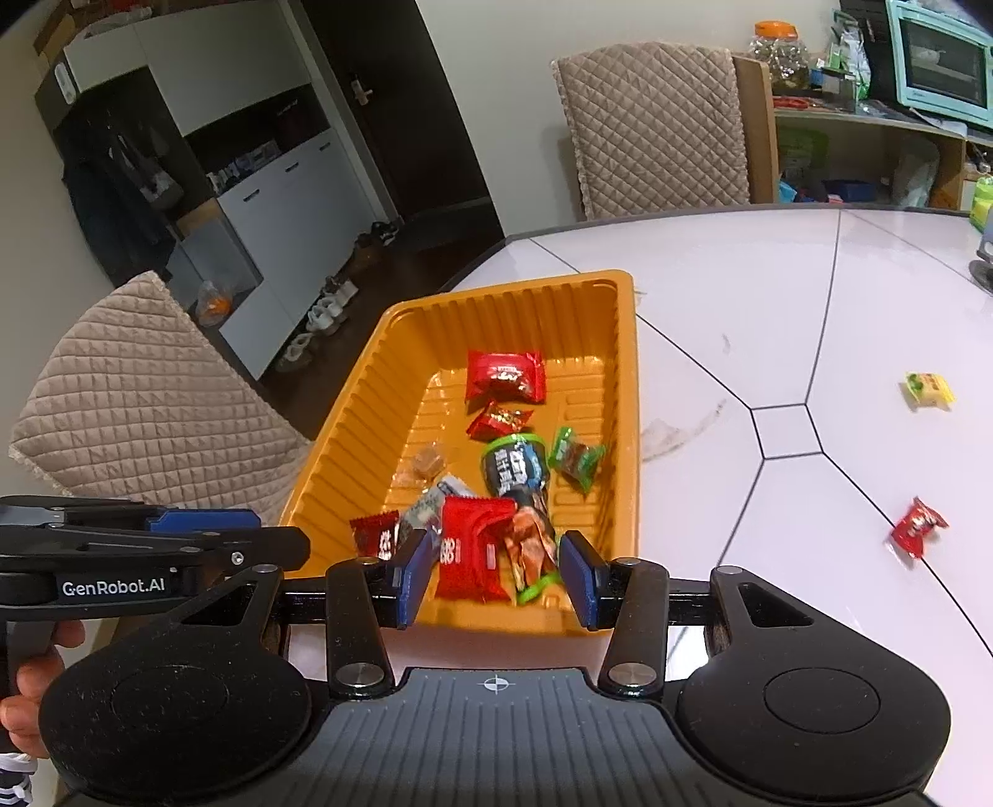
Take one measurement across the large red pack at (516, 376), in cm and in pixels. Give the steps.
True size ≈ 6.3 cm
Edge pixels: (466, 376), (546, 377)
Size in the image = √((546 - 466)² + (377 - 376)²) = 80 px
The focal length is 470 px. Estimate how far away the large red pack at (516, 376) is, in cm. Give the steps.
Depth = focal length × true size / size in the image = 470 × 6.3 / 80 = 37.0 cm
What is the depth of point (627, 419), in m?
0.242
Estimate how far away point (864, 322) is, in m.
0.313
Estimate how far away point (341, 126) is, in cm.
244.2
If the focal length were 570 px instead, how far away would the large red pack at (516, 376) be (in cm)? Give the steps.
Depth = focal length × true size / size in the image = 570 × 6.3 / 80 = 44.9 cm
